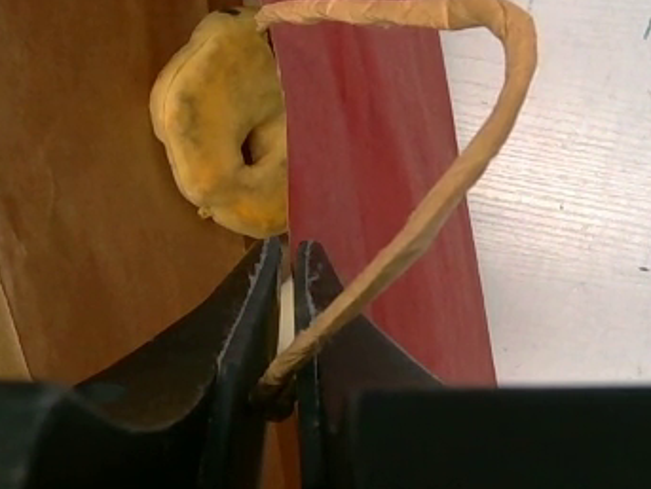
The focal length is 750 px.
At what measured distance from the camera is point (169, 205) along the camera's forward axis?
32.4 cm

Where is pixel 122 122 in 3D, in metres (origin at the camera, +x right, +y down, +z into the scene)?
(-0.083, -0.050, 0.298)

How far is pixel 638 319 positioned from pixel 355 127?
258mm

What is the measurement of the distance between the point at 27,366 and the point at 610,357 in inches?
11.32

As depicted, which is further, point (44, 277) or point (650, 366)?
point (650, 366)

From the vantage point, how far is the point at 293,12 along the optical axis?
0.157 metres

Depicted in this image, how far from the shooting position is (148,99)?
1.040 feet

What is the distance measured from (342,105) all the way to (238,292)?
8.3cm

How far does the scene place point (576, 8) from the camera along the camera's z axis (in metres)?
0.390

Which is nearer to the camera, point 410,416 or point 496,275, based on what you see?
point 410,416

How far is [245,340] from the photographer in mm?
96

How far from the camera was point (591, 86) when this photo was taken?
1.276 feet

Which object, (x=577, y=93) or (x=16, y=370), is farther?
(x=577, y=93)

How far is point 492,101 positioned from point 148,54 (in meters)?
0.186

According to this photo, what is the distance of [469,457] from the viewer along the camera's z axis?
0.114 feet

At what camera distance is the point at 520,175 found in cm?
39.8

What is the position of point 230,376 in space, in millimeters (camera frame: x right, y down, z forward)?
(-10, 14, 83)

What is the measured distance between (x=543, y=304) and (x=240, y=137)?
183mm

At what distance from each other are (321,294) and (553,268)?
0.305 m

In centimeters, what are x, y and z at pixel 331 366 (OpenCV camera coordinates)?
(0.1, 1.4, 8.7)

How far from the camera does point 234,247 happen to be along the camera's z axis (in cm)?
37.1

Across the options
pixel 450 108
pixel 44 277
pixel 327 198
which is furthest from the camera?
pixel 450 108

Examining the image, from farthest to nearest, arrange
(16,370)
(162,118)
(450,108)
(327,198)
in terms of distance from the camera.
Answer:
(450,108), (162,118), (16,370), (327,198)
